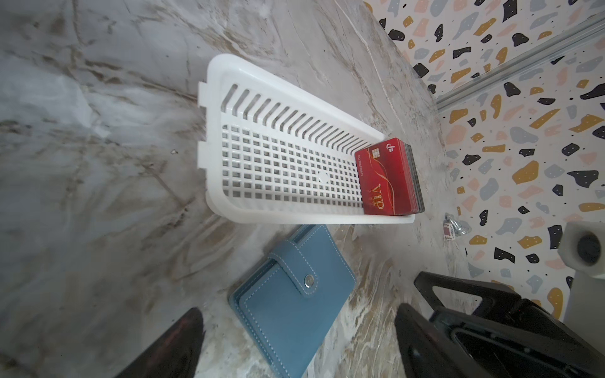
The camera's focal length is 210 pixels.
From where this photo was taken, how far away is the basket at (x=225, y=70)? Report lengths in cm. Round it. About 14 centimetres.
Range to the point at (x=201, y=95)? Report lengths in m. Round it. It's roughly 0.12 metres from the lens.
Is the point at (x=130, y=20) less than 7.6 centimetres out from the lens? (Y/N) N
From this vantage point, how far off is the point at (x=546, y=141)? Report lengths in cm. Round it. 54 centimetres.
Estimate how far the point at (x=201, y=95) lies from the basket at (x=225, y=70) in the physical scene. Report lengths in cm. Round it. Around 3 centimetres, point to point.
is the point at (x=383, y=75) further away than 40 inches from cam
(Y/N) N
